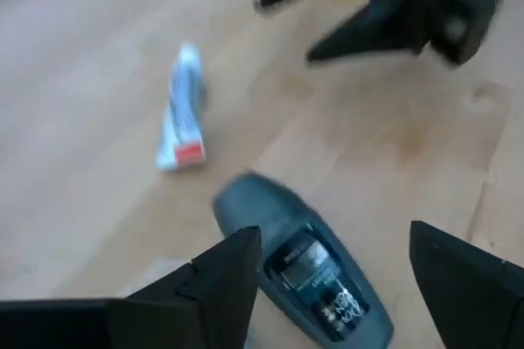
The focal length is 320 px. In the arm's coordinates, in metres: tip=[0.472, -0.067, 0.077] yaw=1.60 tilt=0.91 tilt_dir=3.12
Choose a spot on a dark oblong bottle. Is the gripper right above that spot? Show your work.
Dark oblong bottle: pixel (304, 266)
Spot straight below the gripper: (322, 263)
Offset right in the image ≈ -0.008 m
Offset up in the image ≈ -0.002 m
Image right, in the arm's axes = (cos(yaw), sin(yaw)) = (cos(1.60), sin(1.60)) = (-0.029, 1.000)
Image up, in the arm's axes = (-sin(yaw), cos(yaw)) = (-1.000, -0.029)
Move = offset right · image right + offset up · image up = -0.008 · (-0.029, 1.000) + (-0.002) · (-1.000, -0.029) = (0.002, -0.008) m
New position = tip + move = (0.472, -0.067) + (0.002, -0.008) = (0.474, -0.075) m
Distance to move = √(0.002² + (-0.008)²) = 0.008 m
Lined up (within 0.02 m)? 0.008 < 0.02, so yes
